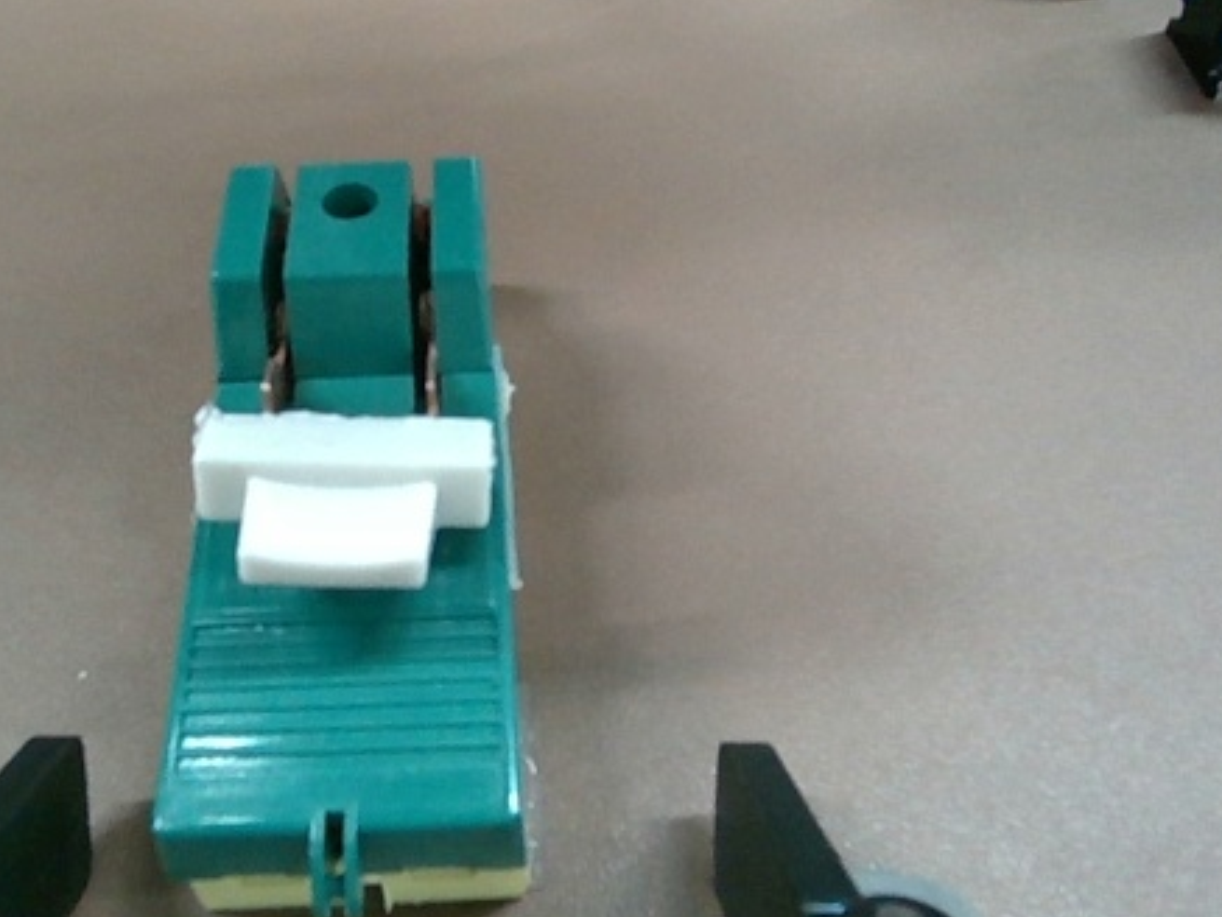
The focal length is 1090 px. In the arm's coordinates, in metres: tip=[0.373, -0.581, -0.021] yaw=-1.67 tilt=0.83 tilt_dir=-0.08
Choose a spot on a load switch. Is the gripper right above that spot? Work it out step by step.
Load switch: at (353, 554)
Spot straight below the gripper: (399, 804)
Error right in the image ≈ -0.002 m
Error up in the image ≈ 0.011 m
Image right, in the arm's axes = (cos(yaw), sin(yaw)) = (cos(-1.67), sin(-1.67)) = (-0.099, -0.995)
Image up, in the arm's axes = (-sin(yaw), cos(yaw)) = (0.995, -0.099)
Move = error right × image right + error up × image up = -0.002 × (-0.099, -0.995) + 0.011 × (0.995, -0.099) = (0.011, 0.001) m
Target = tip + move = (0.373, -0.581) + (0.011, 0.001) = (0.384, -0.580) m
Distance to move = √(0.011² + 0.001²) = 0.011 m
Lined up (within 0.02 m)? 0.011 < 0.02, so yes
